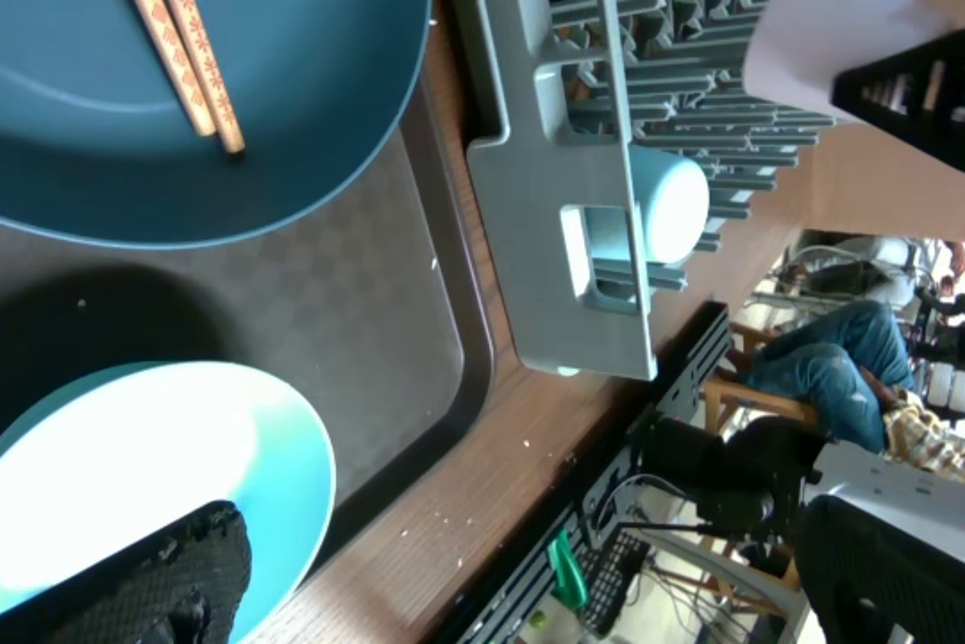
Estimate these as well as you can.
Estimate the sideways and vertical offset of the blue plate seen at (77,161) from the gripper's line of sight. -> I'd say 0.142m to the left and 0.037m up.
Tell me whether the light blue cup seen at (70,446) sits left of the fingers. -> Yes
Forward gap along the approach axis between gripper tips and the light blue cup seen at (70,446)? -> It's 0.092m.
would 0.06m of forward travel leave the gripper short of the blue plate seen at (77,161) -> Yes
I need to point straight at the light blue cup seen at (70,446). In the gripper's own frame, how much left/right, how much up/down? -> The gripper should go 0.158m to the left and 0.056m down.
